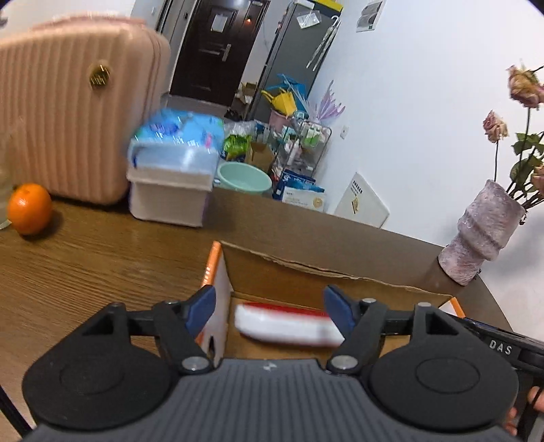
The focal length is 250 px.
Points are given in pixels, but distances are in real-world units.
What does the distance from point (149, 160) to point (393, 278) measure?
1.337 ft

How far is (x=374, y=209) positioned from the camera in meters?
1.172

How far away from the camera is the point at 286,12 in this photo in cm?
195.8

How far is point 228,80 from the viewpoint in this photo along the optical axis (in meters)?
3.822

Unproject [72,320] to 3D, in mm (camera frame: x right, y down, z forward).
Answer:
(-182, 87, 169)

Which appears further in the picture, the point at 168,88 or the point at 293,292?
the point at 168,88

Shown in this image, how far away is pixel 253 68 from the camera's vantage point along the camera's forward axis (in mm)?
3730

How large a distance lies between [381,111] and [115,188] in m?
1.424

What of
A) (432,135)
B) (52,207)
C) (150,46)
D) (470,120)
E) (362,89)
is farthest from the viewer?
(362,89)

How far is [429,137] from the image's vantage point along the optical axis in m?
0.887

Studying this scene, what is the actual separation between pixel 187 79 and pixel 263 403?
4700 mm

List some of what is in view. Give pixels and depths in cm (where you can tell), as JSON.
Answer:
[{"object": "open cardboard box", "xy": [306, 269], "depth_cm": 24.2}, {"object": "beige box", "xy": [173, 170], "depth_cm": 25.9}, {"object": "pink suitcase", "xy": [67, 109], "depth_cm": 19.1}, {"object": "orange", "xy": [30, 209]}]

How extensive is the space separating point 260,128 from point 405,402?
2.700 meters

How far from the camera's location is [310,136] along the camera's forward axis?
1692 mm

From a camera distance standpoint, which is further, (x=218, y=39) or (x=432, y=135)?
(x=218, y=39)

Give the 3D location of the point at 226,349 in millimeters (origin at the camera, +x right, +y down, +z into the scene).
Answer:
(-41, 112, 211)

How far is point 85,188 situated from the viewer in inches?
10.07

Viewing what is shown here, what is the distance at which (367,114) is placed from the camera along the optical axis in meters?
1.387
